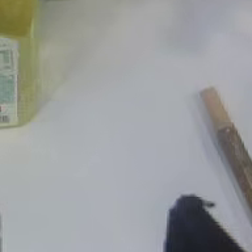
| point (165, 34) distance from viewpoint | 47.1 centimeters |
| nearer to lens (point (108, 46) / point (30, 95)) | point (30, 95) |
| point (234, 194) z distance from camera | 42.8 centimeters |
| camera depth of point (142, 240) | 41.1 centimeters |
